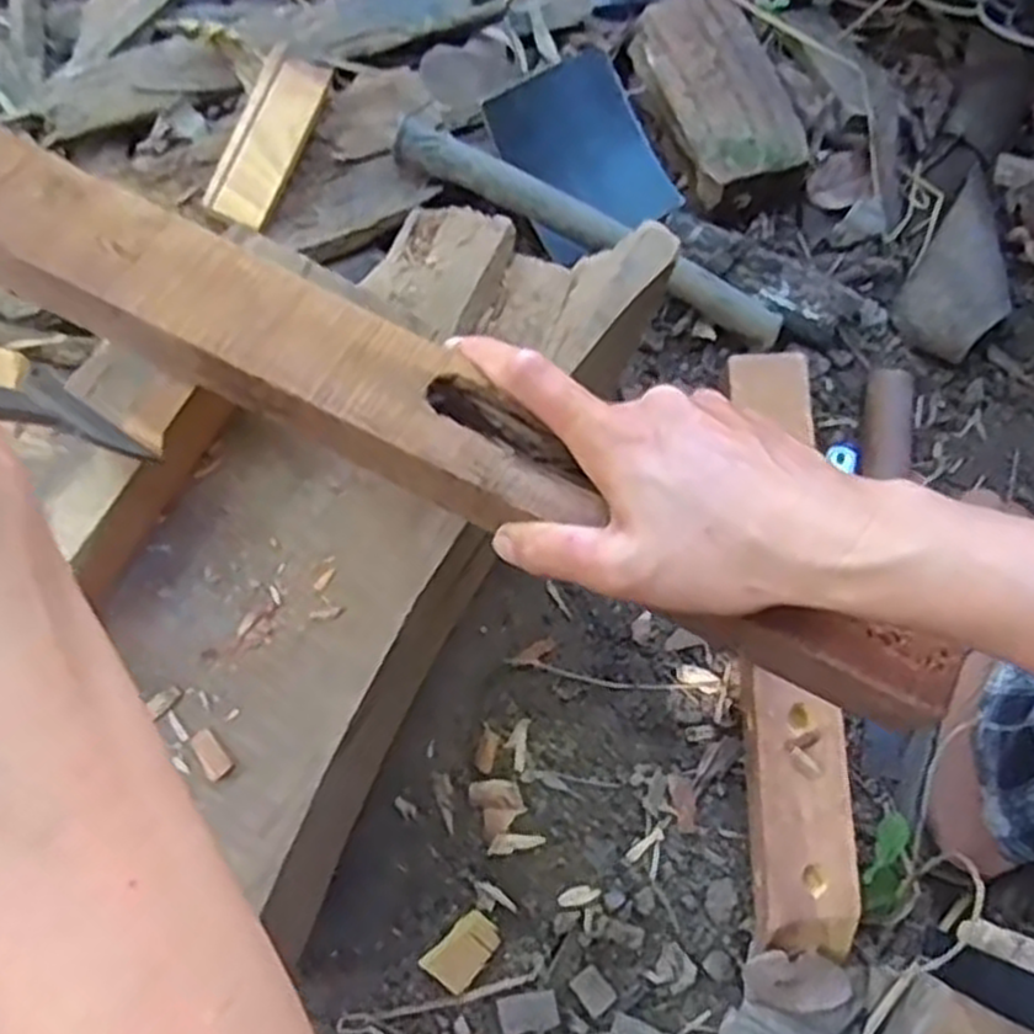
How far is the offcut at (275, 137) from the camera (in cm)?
59.4
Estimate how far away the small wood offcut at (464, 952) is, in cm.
54.9
